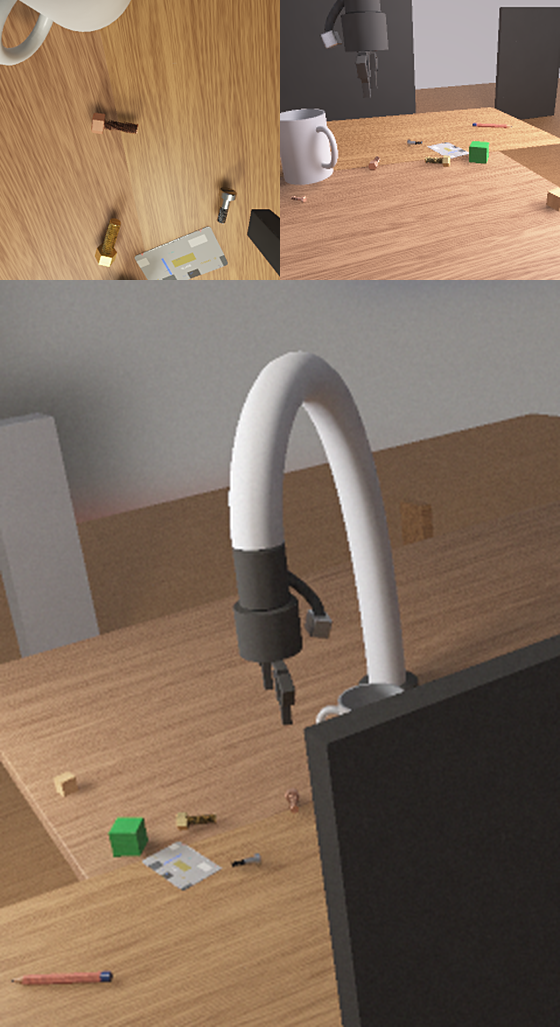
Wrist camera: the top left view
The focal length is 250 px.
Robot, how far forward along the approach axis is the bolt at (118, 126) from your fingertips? Roughly 13.1 cm ahead of the tips.
